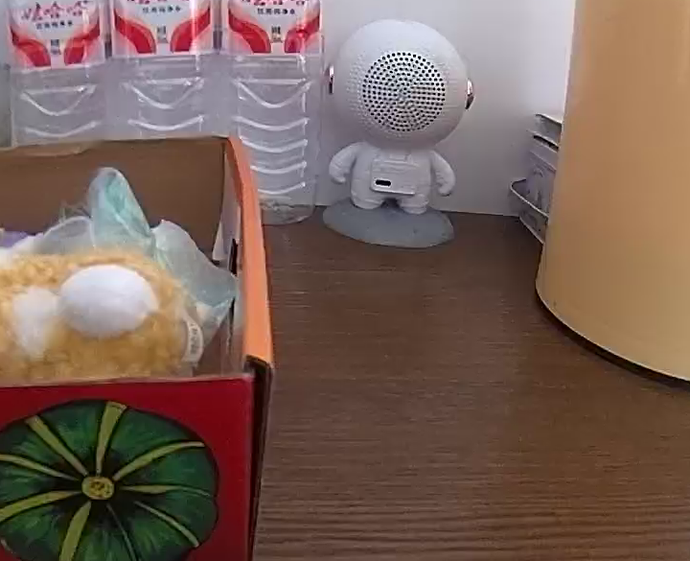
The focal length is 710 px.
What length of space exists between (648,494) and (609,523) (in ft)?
0.09

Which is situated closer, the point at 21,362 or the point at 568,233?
the point at 21,362

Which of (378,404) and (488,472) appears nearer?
(488,472)

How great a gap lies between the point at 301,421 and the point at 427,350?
0.264 ft

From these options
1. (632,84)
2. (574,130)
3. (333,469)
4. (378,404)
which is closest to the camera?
(333,469)

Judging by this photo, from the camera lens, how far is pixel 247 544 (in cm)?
16.5

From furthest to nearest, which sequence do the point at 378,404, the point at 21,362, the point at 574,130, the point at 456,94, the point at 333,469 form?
1. the point at 456,94
2. the point at 574,130
3. the point at 378,404
4. the point at 333,469
5. the point at 21,362

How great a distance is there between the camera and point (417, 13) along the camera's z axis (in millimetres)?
448

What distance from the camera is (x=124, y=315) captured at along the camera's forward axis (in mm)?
173

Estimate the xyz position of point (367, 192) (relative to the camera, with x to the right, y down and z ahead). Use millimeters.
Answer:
(15, -54, 437)

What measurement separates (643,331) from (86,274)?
0.24 meters

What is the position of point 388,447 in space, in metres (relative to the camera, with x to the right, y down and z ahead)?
(0.016, 0.057, 0.243)

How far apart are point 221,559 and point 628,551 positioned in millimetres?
130

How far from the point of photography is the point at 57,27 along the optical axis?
1.199 ft

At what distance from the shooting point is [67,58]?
0.37 m

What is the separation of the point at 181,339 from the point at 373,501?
0.263 feet

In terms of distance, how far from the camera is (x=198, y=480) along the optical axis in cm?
15.2

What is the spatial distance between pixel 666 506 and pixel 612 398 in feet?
0.23

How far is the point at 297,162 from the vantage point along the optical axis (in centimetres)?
42.4

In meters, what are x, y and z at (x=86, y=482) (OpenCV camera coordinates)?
(-0.058, 0.045, 0.148)

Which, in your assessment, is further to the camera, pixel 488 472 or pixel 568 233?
pixel 568 233

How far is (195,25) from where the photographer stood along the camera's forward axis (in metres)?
0.38

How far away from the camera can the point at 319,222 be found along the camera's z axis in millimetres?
451
